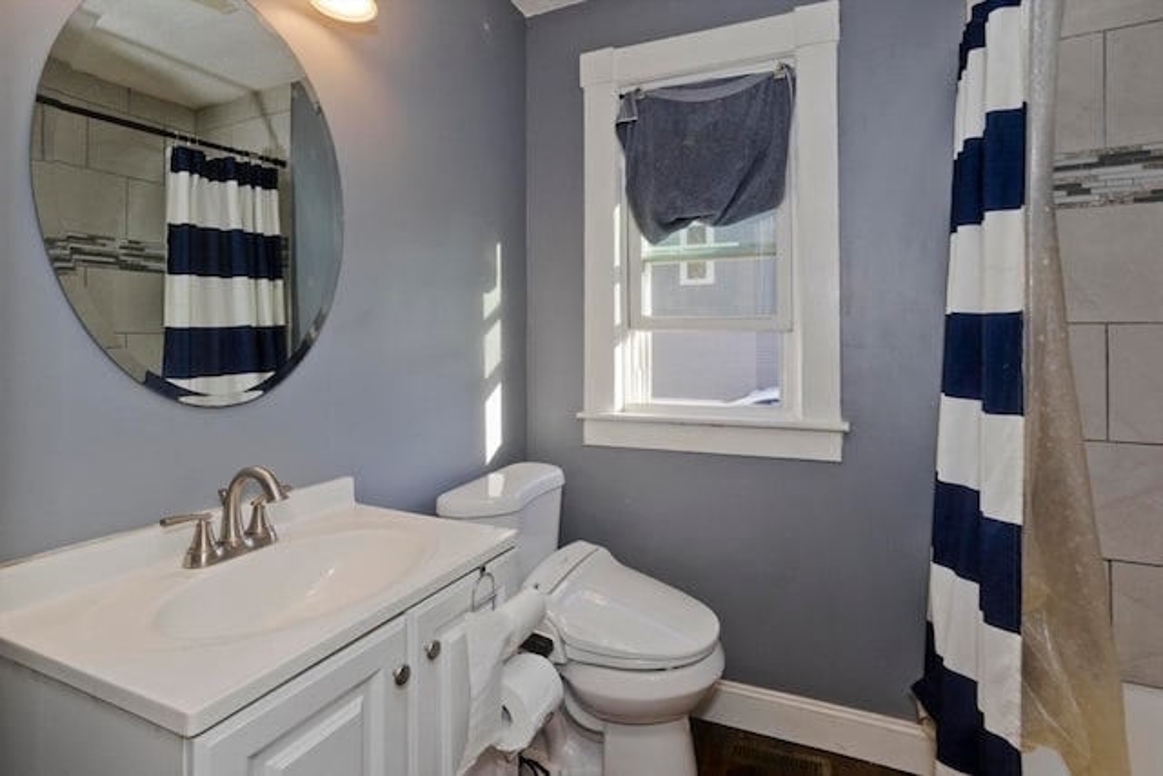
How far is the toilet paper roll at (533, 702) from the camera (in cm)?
111.1
